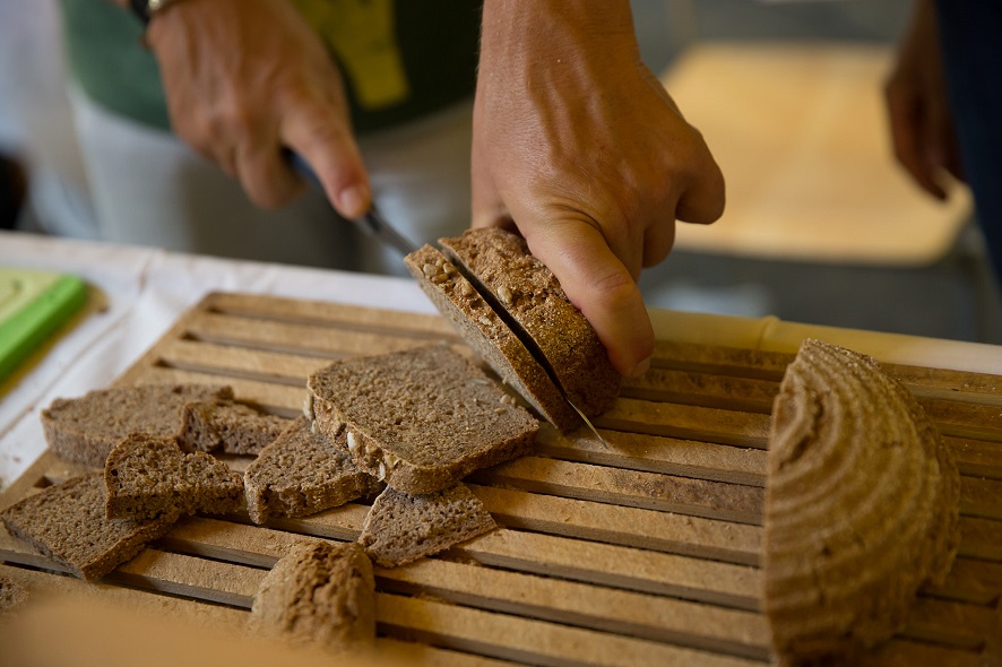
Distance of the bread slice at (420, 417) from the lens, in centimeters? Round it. 58 centimeters
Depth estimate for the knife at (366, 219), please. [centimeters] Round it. 69 centimeters
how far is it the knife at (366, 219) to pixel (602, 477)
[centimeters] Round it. 21 centimeters
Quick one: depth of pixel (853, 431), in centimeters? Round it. 50 centimeters
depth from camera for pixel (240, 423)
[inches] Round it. 23 inches
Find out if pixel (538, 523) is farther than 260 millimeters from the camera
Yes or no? yes
